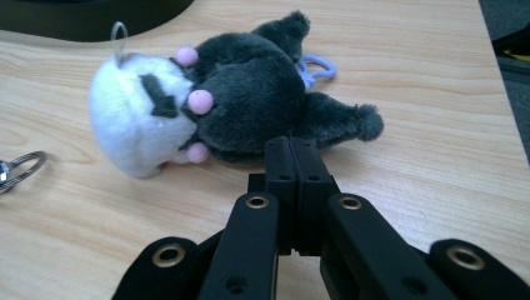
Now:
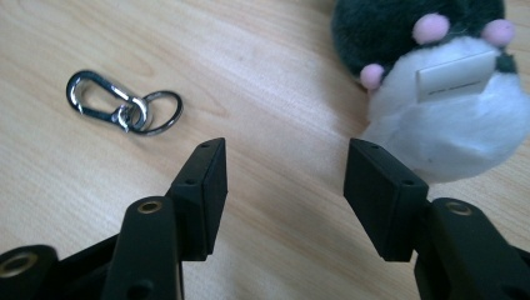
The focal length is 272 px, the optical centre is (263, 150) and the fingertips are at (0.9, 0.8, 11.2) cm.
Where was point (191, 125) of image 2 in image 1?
[56, 176]
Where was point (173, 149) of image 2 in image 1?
[34, 201]
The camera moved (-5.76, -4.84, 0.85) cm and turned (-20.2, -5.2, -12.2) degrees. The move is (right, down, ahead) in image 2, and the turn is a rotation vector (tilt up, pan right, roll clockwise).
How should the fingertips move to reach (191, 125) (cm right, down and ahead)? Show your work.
Same point in image 1: (56, 176)
Lens distortion: small
Without the rotation = (56, 176) rotated by (20.2, 5.2, 12.2) degrees = (92, 38)
Shift in x = 92 - 191 = -99 px
Pixels from centre = 92 - 263 = -171 px
Depth = (focal length * move right - pixels from centre * move ahead) / shift = (272 * (-5.76) - (-171) * 0.85) / (-99) = (-1566.72 - (-145.35)) / (-99) = -1421.37 / (-99) = 14.4 cm
Right of the camera = (x - centre x) * depth / focal length = (191 - 263) * 14.4 / 272 = -3.8 cm
Down from the camera = (y - centre y) * depth / focal length = (125 - 150) * 14.4 / 272 = -1.3 cm
From the fingertips = (right, down, depth) - fingertips = (-3.8, -1.3, 14.4) - (0.9, 0.8, 11.2) = (-4.7, -2.1, 3.2) cm
Would the fingertips close on that exact spot? no
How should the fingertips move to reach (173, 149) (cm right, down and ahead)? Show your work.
Same point in image 1: (34, 201)
Lens distortion: small
Without the rotation = (34, 201) rotated by (20.2, 5.2, 12.2) degrees = (73, 59)
Shift in x = 73 - 173 = -100 px
Pixels from centre = 73 - 263 = -190 px
Depth = (focal length * move right - pixels from centre * move ahead) / shift = (272 * (-5.76) - (-190) * 0.85) / (-100) = (-1566.72 - (-161.5)) / (-100) = -1405.22 / (-100) = 14.1 cm
Right of the camera = (x - centre x) * depth / focal length = (173 - 263) * 14.1 / 272 = -4.7 cm
Down from the camera = (y - centre y) * depth / focal length = (149 - 150) * 14.1 / 272 = -0.1 cm
From the fingertips = (right, down, depth) - fingertips = (-4.7, -0.1, 14.1) - (0.9, 0.8, 11.2) = (-5.6, -0.9, 2.9) cm
Would the fingertips close on that exact spot? no
